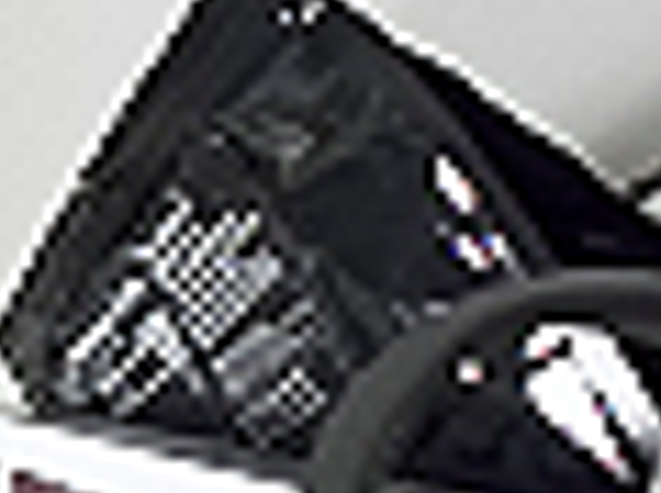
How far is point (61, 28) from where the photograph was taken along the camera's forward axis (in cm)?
56.9

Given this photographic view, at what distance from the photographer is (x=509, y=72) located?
467mm

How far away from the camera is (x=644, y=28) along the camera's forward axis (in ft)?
1.384

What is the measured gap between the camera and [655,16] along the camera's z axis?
1.367ft

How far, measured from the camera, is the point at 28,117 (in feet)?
2.135

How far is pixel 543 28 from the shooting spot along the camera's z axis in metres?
0.443

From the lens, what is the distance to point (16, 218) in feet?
2.501

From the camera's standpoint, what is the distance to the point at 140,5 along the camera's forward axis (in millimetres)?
527
